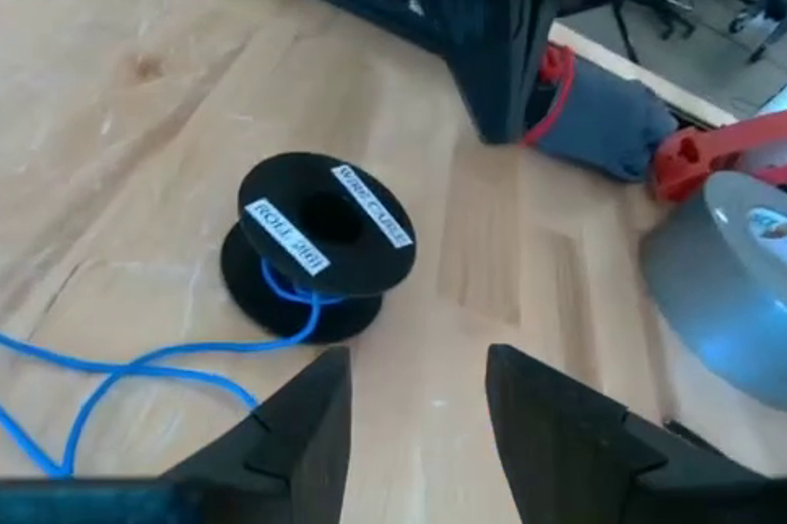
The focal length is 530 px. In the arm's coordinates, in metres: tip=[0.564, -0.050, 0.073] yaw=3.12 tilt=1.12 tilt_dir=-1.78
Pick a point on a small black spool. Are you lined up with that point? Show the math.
Small black spool: pixel (366, 249)
Where the gripper would land, going straight down: (308, 491)
Offset right in the image ≈ 0.004 m
Offset up in the image ≈ 0.075 m
Image right, in the arm's axes = (cos(yaw), sin(yaw)) = (cos(3.12), sin(3.12)) = (-1.000, 0.022)
Image up, in the arm's axes = (-sin(yaw), cos(yaw)) = (-0.022, -1.000)
Move = offset right × image right + offset up × image up = 0.004 × (-1.000, 0.022) + 0.075 × (-0.022, -1.000) = (-0.006, -0.075) m
New position = tip + move = (0.564, -0.050) + (-0.006, -0.075) = (0.558, -0.125) m
Distance to move = √((-0.006)² + (-0.075)²) = 0.075 m
Lined up (within 0.02 m)? 0.075 ≥ 0.02, so no
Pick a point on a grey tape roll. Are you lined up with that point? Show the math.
Grey tape roll: pixel (768, 290)
Where the gripper would land, going straight down: (308, 491)
Offset right in the image ≈ 0.207 m
Offset up in the image ≈ 0.105 m
Image right, in the arm's axes = (cos(yaw), sin(yaw)) = (cos(3.12), sin(3.12)) = (-1.000, 0.022)
Image up, in the arm's axes = (-sin(yaw), cos(yaw)) = (-0.022, -1.000)
Move = offset right × image right + offset up × image up = 0.207 × (-1.000, 0.022) + 0.105 × (-0.022, -1.000) = (-0.209, -0.100) m
New position = tip + move = (0.564, -0.050) + (-0.209, -0.100) = (0.355, -0.150) m
Distance to move = √((-0.209)² + (-0.100)²) = 0.232 m
Lined up (within 0.02 m)? 0.232 ≥ 0.02, so no
